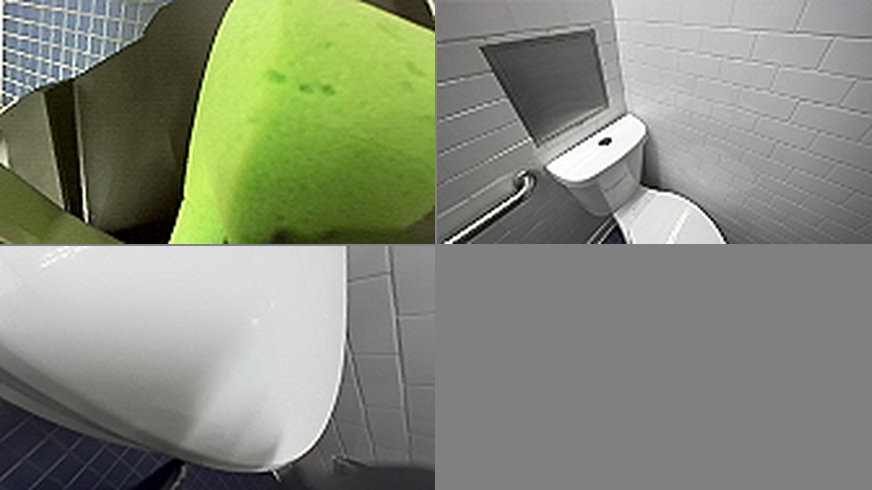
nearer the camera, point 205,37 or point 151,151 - point 205,37
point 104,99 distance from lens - 330 millimetres
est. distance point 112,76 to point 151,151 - 132 millimetres
